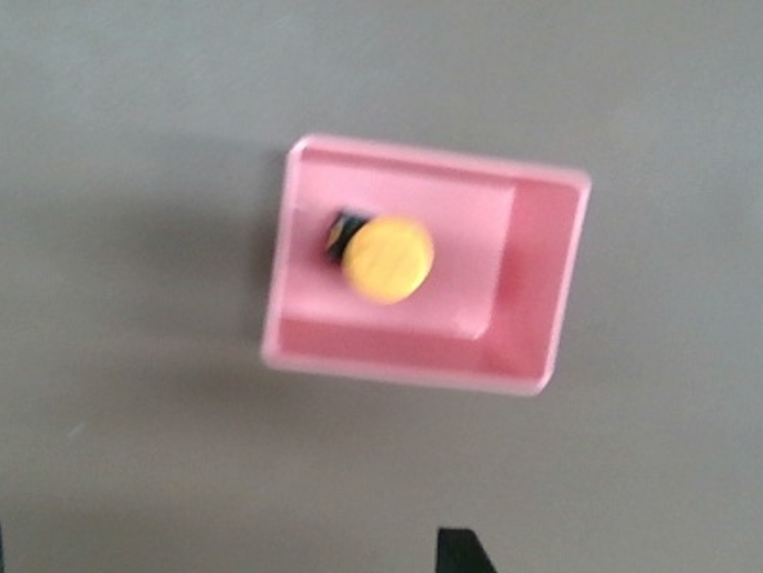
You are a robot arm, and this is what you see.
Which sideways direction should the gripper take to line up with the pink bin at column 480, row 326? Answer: right
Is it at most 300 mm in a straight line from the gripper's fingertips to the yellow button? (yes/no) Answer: Yes.
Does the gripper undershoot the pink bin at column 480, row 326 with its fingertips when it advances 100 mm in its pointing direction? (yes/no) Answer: Yes.
